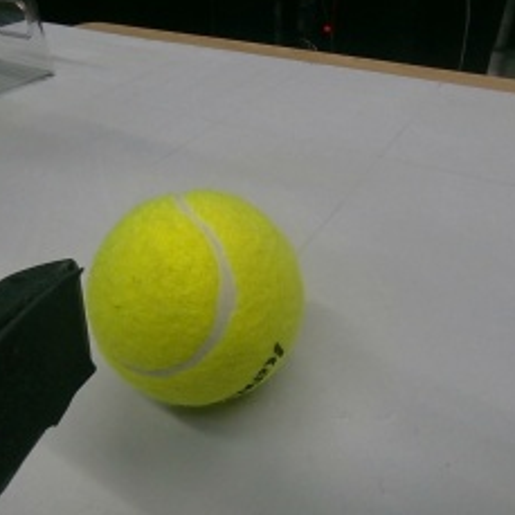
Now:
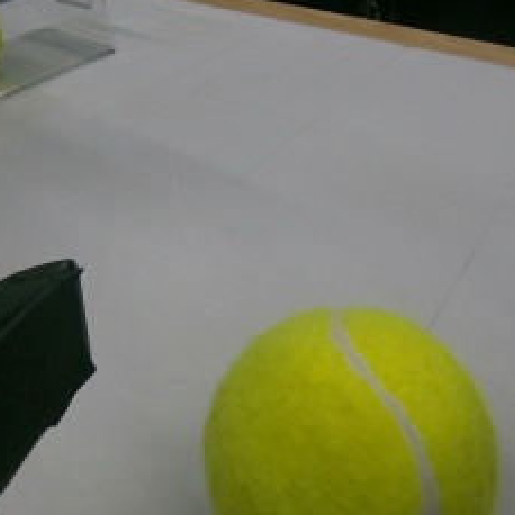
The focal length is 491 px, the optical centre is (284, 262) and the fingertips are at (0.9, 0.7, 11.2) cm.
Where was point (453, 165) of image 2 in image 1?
[336, 144]
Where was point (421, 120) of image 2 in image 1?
[315, 114]
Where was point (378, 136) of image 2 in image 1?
[277, 127]
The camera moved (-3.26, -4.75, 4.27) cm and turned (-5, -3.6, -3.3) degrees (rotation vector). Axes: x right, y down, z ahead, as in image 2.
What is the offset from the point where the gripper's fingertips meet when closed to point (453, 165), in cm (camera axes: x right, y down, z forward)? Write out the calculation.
In image 1: (336, 144)
Lens distortion: small
Without the rotation = (336, 144) rotated by (5, 3.6, 3.3) degrees = (377, 101)
Parallax in x = 377 - 453 = -76 px
Pixels from centre = 377 - 284 = 93 px
Depth = (focal length * move right - pixels from centre * move ahead) / parallax = (491 * (-3.26) - 93 * 4.27) / (-76) = (-1600.66 - 397.11) / (-76) = -1997.77 / (-76) = 26.3 cm
Right of the camera = (x - centre x) * depth / focal length = (453 - 284) * 26.3 / 491 = 9.1 cm
Down from the camera = (y - centre y) * depth / focal length = (165 - 262) * 26.3 / 491 = -5.2 cm
From the fingertips = (right, down, depth) - fingertips = (9.1, -5.2, 26.3) - (0.9, 0.7, 11.2) = (8.2, -5.9, 15.1) cm
If I closed now, would that point be between the fingertips? no
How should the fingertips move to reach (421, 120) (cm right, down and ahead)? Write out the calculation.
In image 1: (315, 114)
Lens distortion: small
Without the rotation = (315, 114) rotated by (5, 3.6, 3.3) degrees = (358, 68)
Parallax in x = 358 - 421 = -63 px
Pixels from centre = 358 - 284 = 74 px
Depth = (focal length * move right - pixels from centre * move ahead) / parallax = (491 * (-3.26) - 74 * 4.27) / (-63) = (-1600.66 - 315.98) / (-63) = -1916.64 / (-63) = 30.4 cm
Right of the camera = (x - centre x) * depth / focal length = (421 - 284) * 30.4 / 491 = 8.5 cm
Down from the camera = (y - centre y) * depth / focal length = (120 - 262) * 30.4 / 491 = -8.8 cm
From the fingertips = (right, down, depth) - fingertips = (8.5, -8.8, 30.4) - (0.9, 0.7, 11.2) = (7.6, -9.5, 19.2) cm
If I closed now, would that point be between the fingertips? no
